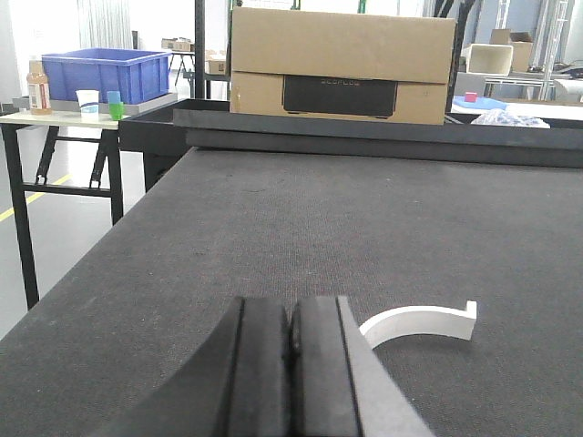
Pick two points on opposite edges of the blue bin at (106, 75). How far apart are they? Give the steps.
Actual span ≈ 43.1 cm
Endpoints: (46, 73), (167, 79)
Span in the image = √((167 − 46)² + (79 − 73)²) = 121 px
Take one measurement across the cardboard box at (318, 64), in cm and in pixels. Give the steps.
Actual span ≈ 45.2 cm
Endpoints: (231, 60), (449, 72)
Span in the image = √((449 − 231)² + (72 − 60)²) = 218 px
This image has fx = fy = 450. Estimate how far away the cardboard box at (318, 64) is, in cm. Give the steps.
Distance from the camera = focal length × actual span / span in the image = 450 × 45.2 / 218 = 93.3 cm
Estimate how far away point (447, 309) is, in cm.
38.1
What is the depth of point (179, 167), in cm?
83.7
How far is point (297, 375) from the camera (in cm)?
8.2
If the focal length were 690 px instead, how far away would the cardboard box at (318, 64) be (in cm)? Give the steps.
Distance from the camera = focal length × actual span / span in the image = 690 × 45.2 / 218 = 143.1 cm
